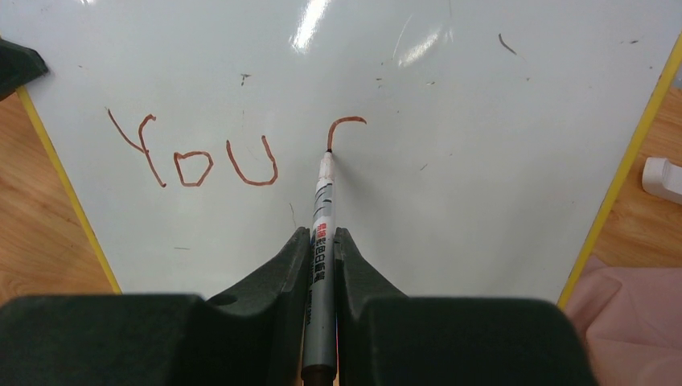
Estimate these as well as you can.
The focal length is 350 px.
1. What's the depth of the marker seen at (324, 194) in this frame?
Approx. 16.5 centimeters.
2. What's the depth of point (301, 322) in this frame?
Approx. 10.4 centimeters.
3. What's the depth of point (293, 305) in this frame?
Approx. 8.5 centimeters.
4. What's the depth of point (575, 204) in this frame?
Approx. 20.5 centimeters.
